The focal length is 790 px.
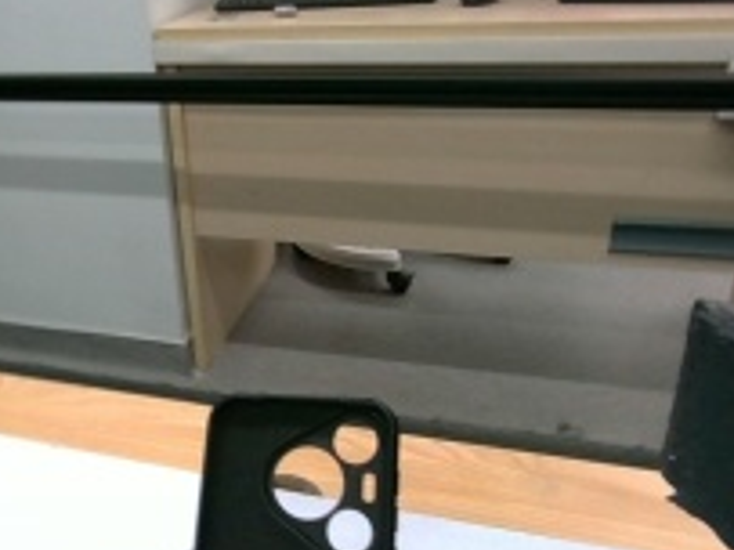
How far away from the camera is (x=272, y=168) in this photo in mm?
1522

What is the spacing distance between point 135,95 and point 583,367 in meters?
1.139

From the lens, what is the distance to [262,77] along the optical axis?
1104mm

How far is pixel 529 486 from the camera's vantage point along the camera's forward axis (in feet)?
1.610

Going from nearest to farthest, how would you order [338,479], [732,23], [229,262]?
[338,479] → [732,23] → [229,262]

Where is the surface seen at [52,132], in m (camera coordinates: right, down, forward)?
(-0.645, -0.296, 1.534)

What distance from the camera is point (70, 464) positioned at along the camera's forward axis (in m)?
0.462

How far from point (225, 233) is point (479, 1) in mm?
654

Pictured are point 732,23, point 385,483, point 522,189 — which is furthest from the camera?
point 522,189

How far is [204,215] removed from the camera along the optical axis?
160.0cm

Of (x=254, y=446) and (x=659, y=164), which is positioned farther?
(x=659, y=164)

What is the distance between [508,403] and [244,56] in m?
0.866

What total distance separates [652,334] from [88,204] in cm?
130.4

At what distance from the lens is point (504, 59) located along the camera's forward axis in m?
1.302

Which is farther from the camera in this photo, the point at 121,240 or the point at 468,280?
the point at 468,280

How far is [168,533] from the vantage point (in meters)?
0.415

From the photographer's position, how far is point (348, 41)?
4.454ft

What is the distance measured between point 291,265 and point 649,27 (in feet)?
4.045

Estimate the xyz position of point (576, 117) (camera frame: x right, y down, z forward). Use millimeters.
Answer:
(335, -259, 1373)

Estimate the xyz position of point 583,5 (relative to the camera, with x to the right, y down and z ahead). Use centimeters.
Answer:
(36.8, -47.0, 145.5)

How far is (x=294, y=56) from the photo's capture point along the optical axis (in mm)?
1363

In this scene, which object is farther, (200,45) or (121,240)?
(121,240)

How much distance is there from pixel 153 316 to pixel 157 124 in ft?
1.438
